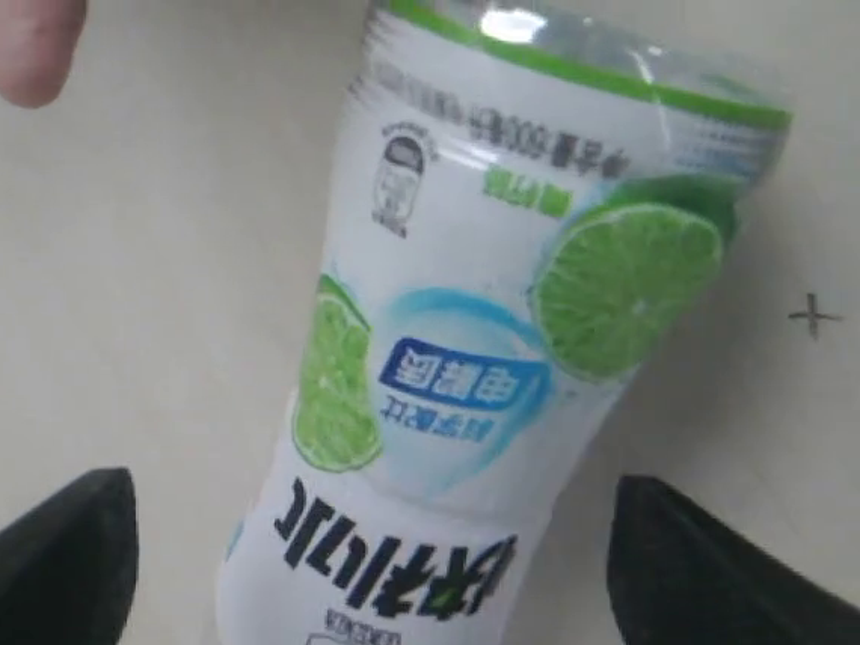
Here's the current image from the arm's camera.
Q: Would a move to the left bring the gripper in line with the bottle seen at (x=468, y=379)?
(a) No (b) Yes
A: a
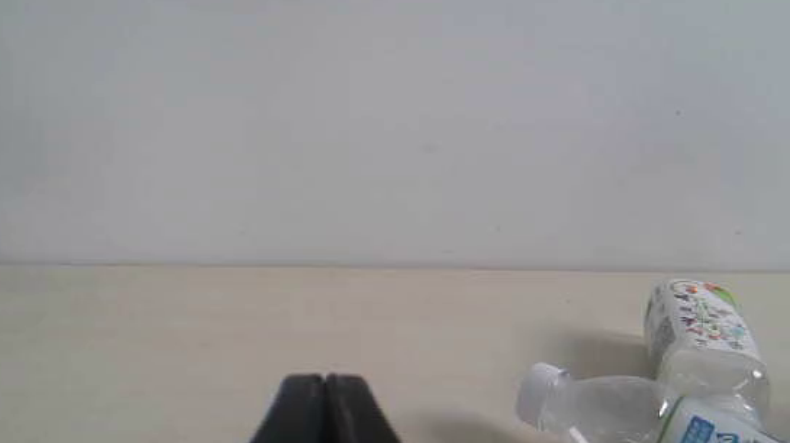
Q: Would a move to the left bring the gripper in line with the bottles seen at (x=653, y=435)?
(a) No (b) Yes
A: a
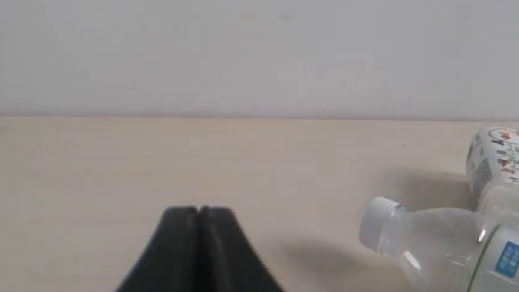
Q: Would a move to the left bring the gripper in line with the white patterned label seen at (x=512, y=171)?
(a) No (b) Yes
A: a
